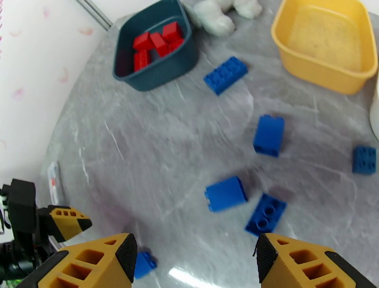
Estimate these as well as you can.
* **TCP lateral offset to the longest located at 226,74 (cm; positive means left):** -4.5
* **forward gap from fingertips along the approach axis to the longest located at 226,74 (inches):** 9.6
